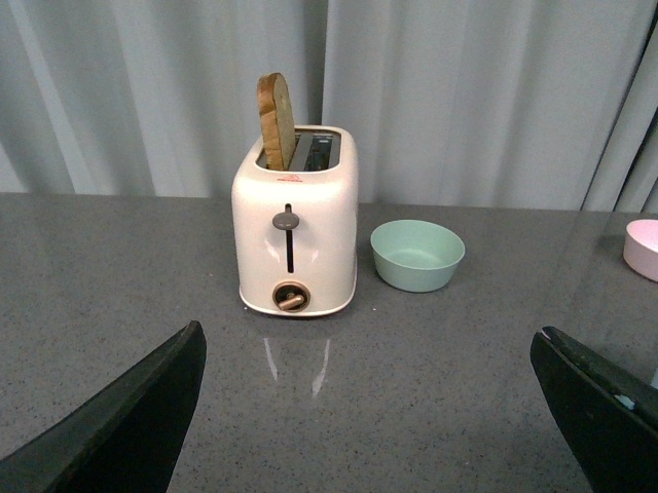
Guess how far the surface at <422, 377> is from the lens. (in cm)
around 39.7 centimetres

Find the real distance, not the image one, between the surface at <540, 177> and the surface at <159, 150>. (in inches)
around 25.6 inches

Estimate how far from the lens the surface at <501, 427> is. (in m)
around 0.350 metres

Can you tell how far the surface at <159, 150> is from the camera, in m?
around 0.687 metres

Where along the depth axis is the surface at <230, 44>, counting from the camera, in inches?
around 23.7 inches

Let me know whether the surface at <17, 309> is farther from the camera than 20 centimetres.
yes

